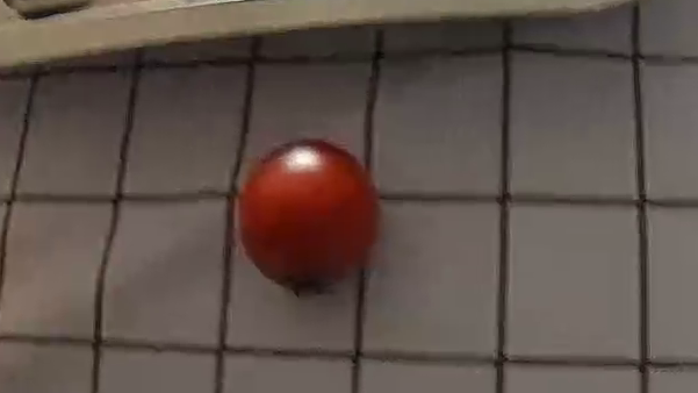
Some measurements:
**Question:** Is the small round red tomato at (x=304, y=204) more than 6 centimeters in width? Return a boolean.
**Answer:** False

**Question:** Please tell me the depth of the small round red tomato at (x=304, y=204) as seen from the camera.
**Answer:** 7.8 inches.

